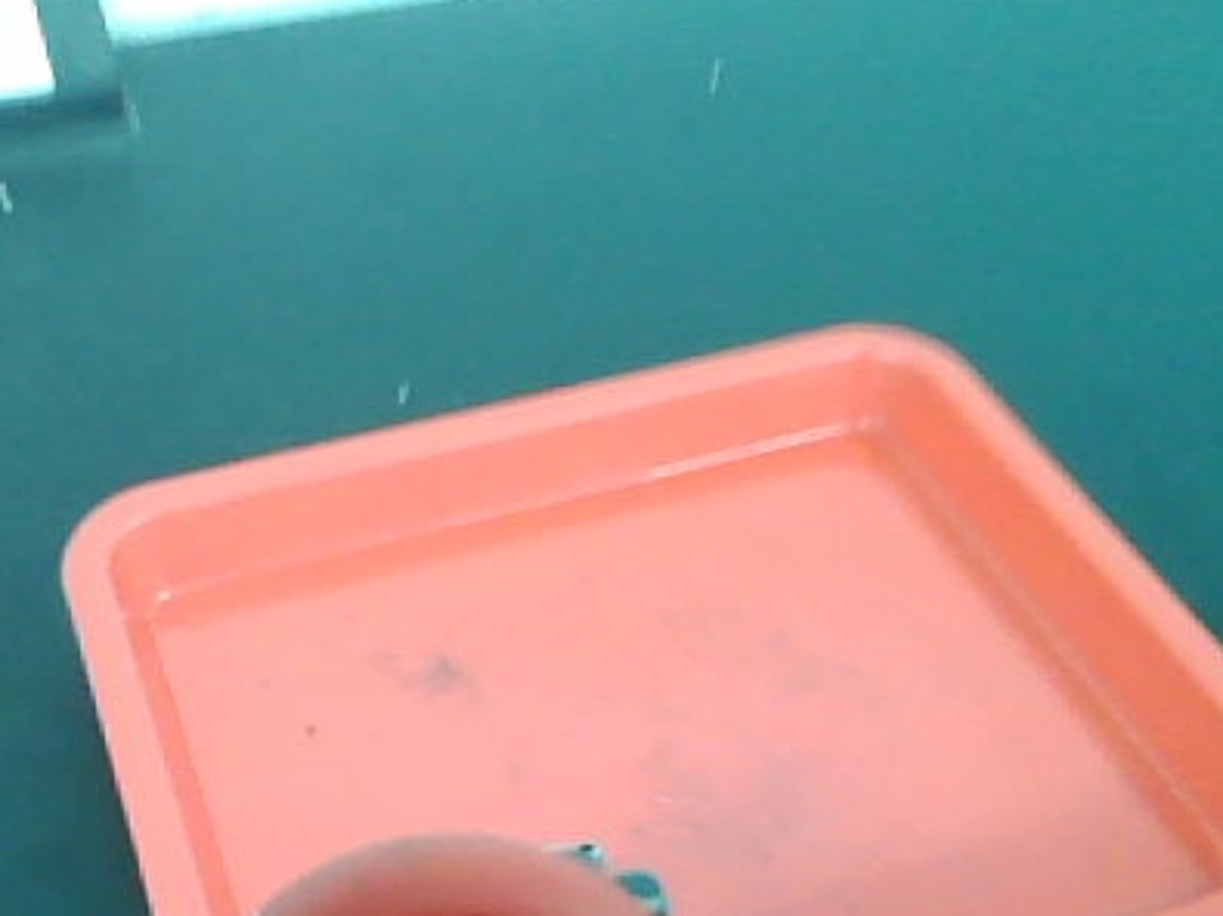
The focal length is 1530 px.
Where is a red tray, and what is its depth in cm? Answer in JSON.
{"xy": [772, 623], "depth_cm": 52.0}
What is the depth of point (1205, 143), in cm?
72.4
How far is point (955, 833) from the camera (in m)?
0.465
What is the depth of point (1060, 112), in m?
0.739
